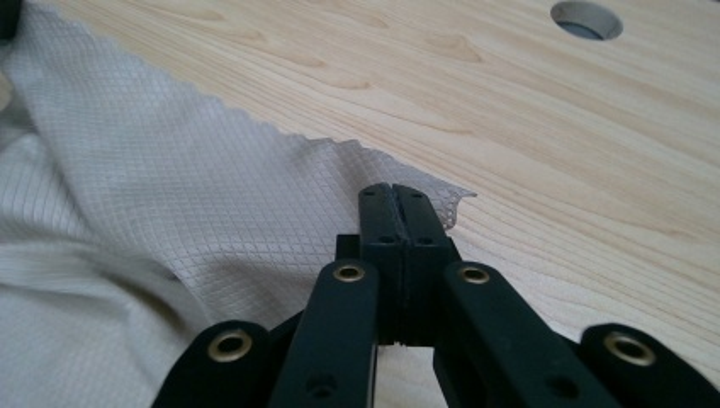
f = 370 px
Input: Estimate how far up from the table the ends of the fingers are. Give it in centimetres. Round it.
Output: The tips are 5 cm up.
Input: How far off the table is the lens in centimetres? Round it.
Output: The camera is at 15 cm.
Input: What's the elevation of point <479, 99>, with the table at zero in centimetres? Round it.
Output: It's 0 cm up.
